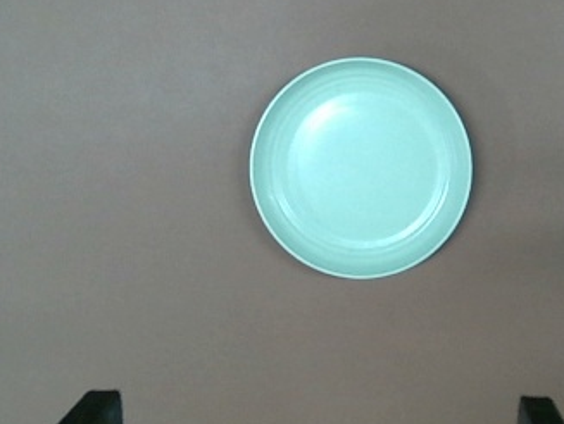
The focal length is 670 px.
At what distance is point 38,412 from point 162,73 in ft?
1.188

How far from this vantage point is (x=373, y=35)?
596 mm

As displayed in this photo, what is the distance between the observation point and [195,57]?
0.624 m

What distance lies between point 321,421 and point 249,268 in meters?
0.168

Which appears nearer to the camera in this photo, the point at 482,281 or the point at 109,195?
the point at 482,281

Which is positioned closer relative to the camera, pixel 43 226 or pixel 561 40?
pixel 561 40

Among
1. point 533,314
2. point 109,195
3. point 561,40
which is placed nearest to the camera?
point 561,40

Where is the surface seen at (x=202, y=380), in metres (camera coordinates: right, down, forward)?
(-0.075, 0.164, 0.677)

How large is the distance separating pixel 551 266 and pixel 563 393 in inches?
5.01

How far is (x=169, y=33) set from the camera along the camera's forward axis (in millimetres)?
624

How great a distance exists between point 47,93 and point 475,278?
17.25 inches

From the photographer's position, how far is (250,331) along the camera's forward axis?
66.1 centimetres

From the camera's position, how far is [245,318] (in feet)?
2.164

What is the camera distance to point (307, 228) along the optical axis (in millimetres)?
627

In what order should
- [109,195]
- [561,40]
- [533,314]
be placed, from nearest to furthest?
[561,40] < [533,314] < [109,195]

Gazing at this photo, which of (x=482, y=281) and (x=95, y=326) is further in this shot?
(x=95, y=326)

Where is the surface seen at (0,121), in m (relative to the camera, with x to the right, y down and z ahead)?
(-0.263, -0.087, 0.663)

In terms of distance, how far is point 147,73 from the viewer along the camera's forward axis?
63.4 cm

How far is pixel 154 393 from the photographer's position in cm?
68.7

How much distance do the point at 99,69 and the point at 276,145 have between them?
181 millimetres

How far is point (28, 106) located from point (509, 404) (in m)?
0.540

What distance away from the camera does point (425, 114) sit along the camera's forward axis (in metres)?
0.594

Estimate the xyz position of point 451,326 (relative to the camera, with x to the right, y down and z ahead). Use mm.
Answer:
(162, 110, 630)
